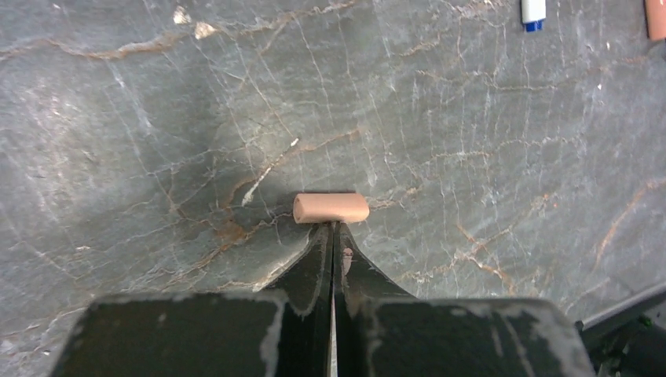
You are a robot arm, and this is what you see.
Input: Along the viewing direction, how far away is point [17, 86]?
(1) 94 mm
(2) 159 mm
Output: (1) 94 mm
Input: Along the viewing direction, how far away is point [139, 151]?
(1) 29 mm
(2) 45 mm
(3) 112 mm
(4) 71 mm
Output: (3) 112 mm
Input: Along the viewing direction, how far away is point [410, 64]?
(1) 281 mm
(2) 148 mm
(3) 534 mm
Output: (2) 148 mm
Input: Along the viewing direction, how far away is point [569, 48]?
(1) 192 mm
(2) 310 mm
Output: (1) 192 mm
